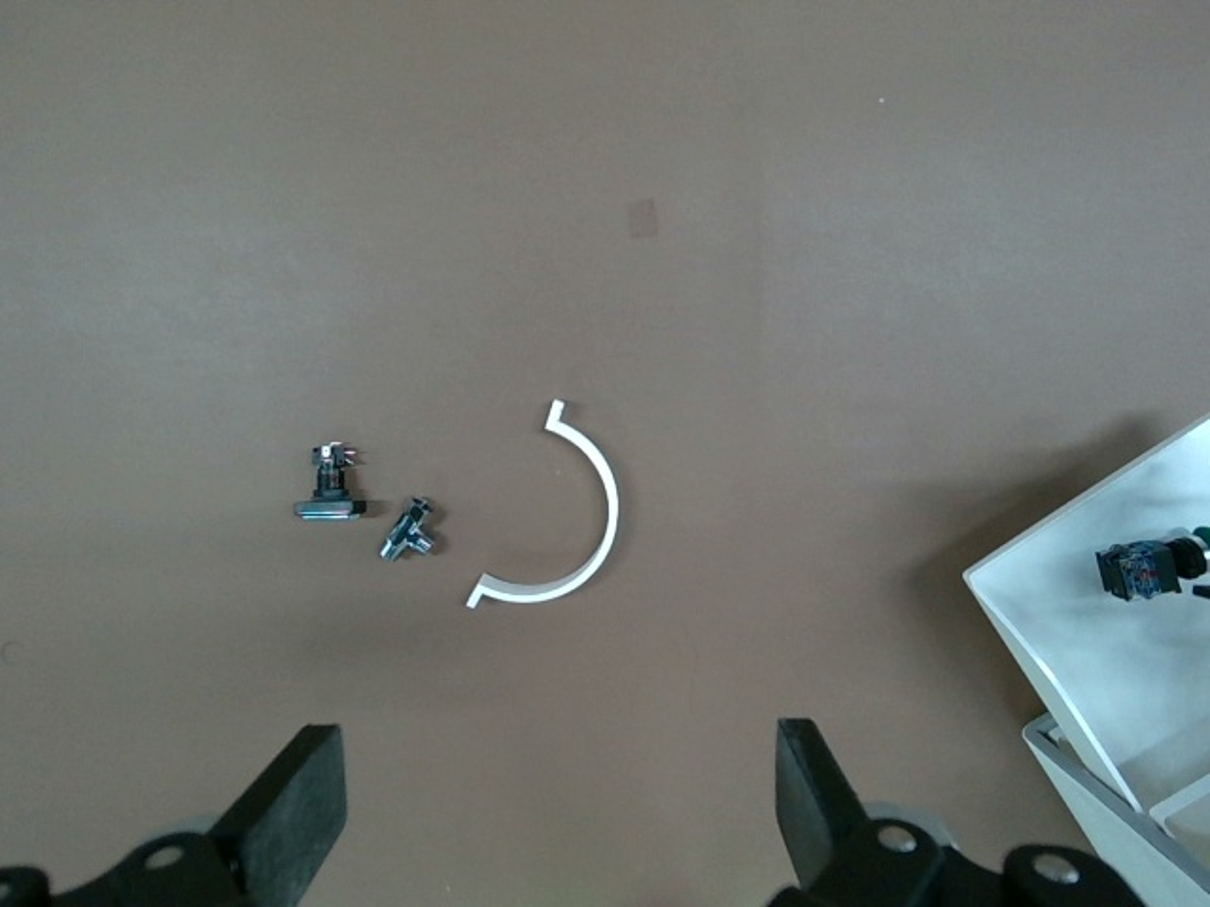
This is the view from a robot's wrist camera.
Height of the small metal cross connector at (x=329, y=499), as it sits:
2 centimeters
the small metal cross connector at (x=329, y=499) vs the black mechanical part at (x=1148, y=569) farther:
The small metal cross connector
